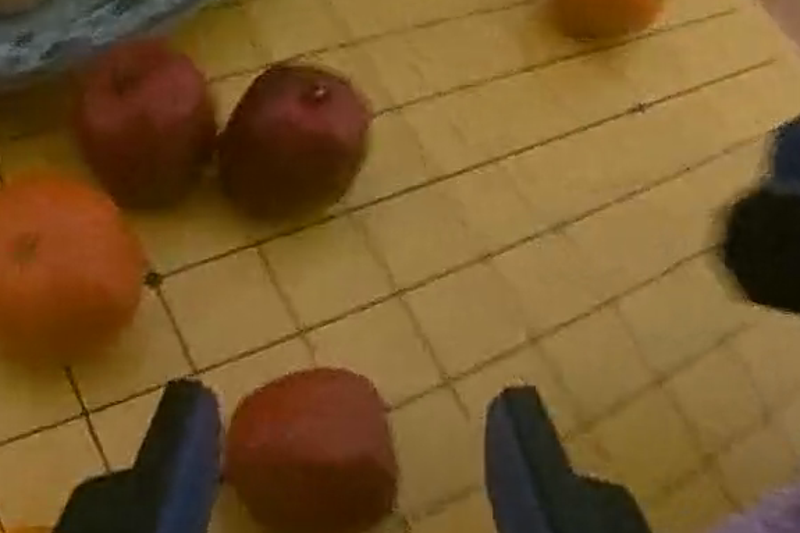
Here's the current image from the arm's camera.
Question: Hey, quick question: would the red fruit near 145,121 be too wide for the gripper if the fingers open to 2.1 inches? Return a boolean.
Answer: False

Question: Should the red fruit near 145,121 go left or right if it is to be horizontally centred in this photo?
Answer: right

